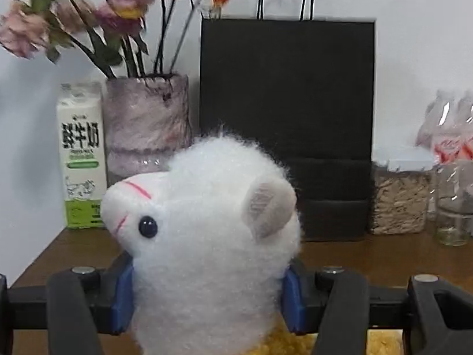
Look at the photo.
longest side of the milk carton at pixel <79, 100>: 23.2 centimetres
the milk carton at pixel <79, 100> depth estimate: 64.9 centimetres
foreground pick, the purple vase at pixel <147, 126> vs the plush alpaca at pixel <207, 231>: The plush alpaca
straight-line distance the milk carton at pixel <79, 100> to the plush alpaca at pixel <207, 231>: 57.9 centimetres
